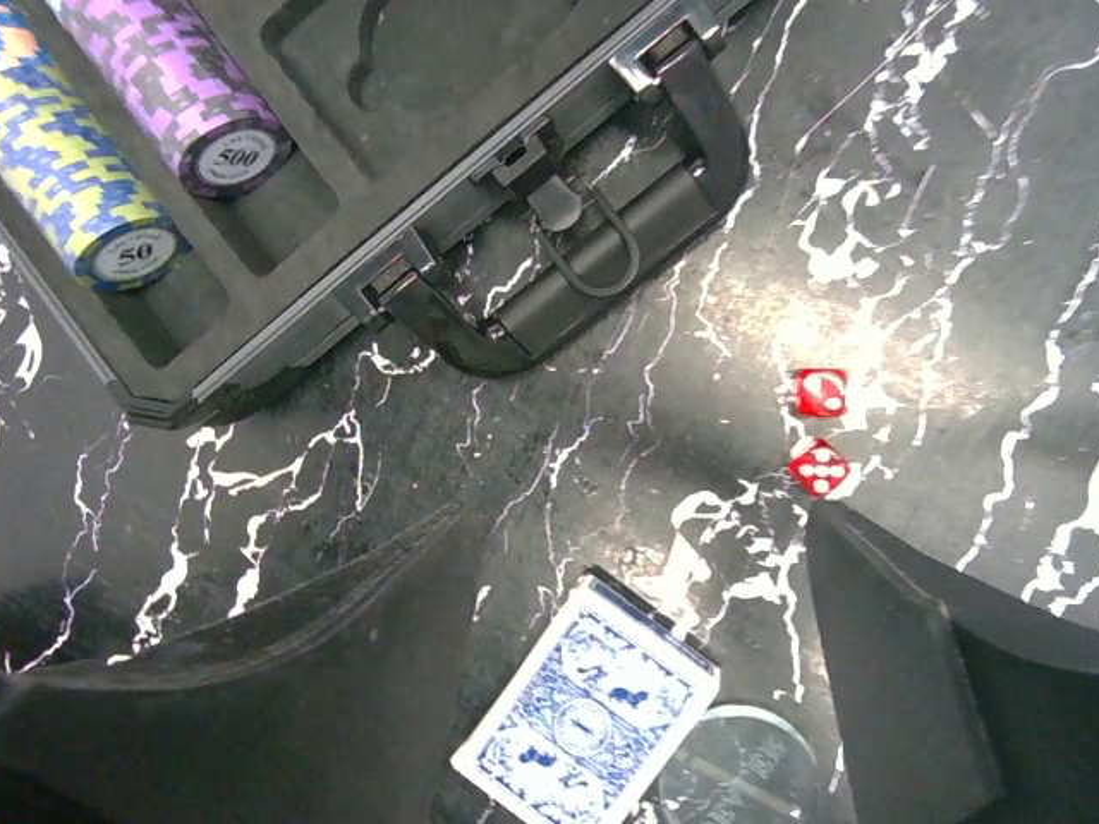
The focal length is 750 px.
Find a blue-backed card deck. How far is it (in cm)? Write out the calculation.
Location: (584, 728)
Edges: (519, 669), (659, 770)
Span in the image = √((659 - 519)² + (770 - 669)²) = 173 px
Real span ≈ 6.5 cm
Depth = focal length · real span / span in the image = 750 · 6.5 / 173 = 28.2 cm
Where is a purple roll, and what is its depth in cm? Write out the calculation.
Location: (150, 43)
Edges: (130, 109), (219, 42)
Span in the image = √((219 - 130)² + (109 - 42)²) = 111 px
Real span ≈ 3.6 cm
Depth = focal length · real span / span in the image = 750 · 3.6 / 111 = 24.3 cm
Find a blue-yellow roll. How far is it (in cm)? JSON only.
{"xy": [54, 153], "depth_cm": 24.3}
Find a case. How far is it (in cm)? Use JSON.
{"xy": [437, 98], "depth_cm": 25.9}
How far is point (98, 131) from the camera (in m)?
0.254
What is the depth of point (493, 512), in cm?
30.3
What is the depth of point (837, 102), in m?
0.283
